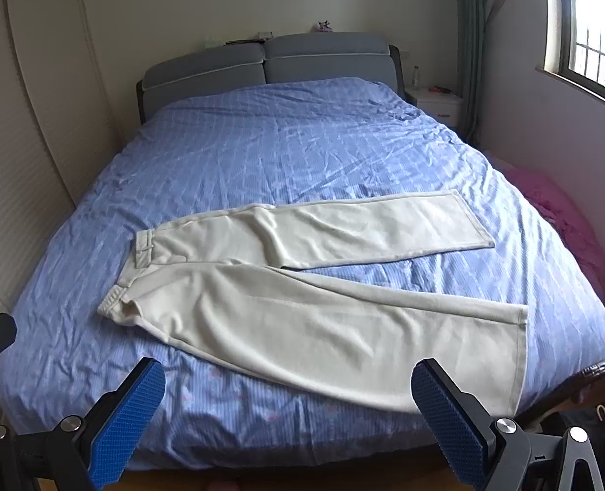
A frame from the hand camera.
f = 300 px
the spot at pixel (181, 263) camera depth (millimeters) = 658
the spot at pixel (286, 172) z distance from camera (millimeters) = 961
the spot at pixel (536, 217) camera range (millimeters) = 750
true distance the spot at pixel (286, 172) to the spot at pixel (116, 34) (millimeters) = 2153
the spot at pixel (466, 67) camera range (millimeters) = 1744
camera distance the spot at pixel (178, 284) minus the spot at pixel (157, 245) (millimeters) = -106
